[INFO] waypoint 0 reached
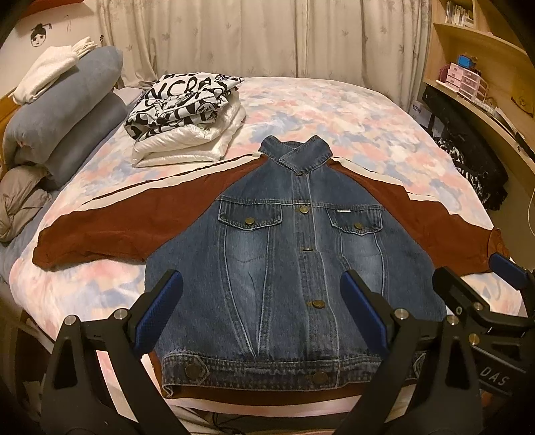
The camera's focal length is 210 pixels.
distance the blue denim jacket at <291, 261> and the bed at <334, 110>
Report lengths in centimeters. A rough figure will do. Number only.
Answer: 89
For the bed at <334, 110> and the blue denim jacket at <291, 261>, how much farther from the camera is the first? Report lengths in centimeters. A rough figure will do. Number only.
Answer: 57
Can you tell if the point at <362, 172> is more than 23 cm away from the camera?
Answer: Yes.
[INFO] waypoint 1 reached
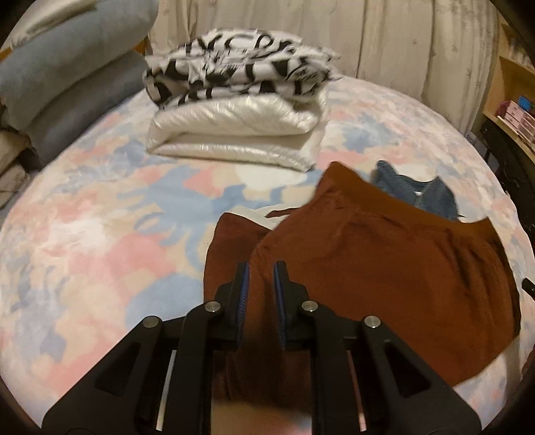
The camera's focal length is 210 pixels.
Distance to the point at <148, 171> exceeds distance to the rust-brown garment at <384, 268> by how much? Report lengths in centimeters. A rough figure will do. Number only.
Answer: 15
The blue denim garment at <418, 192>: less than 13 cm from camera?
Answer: No.
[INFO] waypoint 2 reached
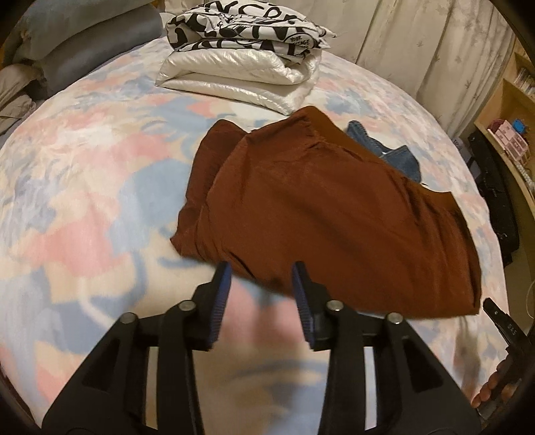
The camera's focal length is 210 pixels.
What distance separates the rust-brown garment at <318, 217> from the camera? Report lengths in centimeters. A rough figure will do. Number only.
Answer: 19
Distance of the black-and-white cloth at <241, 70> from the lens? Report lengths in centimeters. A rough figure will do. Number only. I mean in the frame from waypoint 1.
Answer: 25
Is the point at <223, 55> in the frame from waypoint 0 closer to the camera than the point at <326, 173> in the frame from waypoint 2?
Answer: No.
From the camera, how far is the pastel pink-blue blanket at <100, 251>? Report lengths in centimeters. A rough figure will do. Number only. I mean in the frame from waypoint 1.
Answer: 20
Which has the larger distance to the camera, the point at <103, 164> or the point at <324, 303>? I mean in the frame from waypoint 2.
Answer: point at <103, 164>
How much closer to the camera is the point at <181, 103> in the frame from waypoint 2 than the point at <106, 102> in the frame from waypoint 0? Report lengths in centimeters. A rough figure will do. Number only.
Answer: 36
